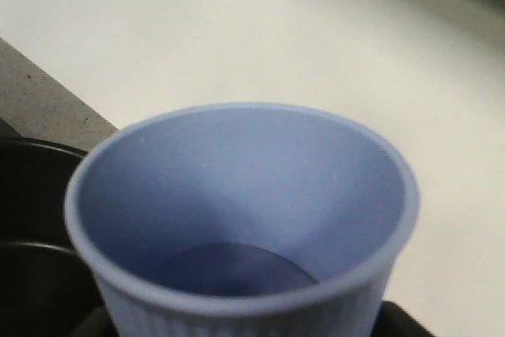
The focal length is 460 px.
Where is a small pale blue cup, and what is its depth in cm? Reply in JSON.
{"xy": [244, 333], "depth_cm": 8.4}
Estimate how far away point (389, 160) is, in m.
0.124
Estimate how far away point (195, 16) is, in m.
0.421
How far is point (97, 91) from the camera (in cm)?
53.5
